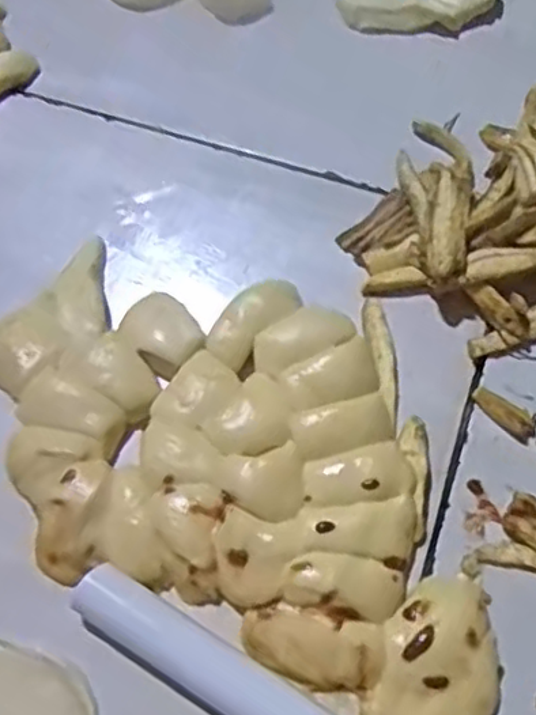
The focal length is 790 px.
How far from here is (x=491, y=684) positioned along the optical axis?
38.2 cm

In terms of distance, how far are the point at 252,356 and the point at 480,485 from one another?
14.0cm

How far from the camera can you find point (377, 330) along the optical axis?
443mm

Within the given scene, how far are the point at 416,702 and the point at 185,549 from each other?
12.7cm

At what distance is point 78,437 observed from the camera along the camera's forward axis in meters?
0.427

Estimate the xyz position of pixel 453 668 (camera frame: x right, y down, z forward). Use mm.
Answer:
(86, 142, 379)

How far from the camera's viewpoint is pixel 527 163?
43.2cm

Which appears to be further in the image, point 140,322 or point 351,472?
point 140,322

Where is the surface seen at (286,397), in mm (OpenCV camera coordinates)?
(10, 21, 426)

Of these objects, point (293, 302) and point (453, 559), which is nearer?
point (453, 559)

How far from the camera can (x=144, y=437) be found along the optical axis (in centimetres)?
42.5

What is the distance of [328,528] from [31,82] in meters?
0.359

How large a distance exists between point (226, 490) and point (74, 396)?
99 millimetres

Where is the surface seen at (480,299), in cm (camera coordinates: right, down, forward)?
(12.0, -3.3, 44.0)

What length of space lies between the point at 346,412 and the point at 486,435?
0.253 feet

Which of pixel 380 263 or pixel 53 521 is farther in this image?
pixel 380 263

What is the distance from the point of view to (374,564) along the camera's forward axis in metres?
0.393

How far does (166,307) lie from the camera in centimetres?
45.8

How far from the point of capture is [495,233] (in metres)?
0.440

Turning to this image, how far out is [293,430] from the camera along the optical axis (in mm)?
418

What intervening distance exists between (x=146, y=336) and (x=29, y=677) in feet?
0.576
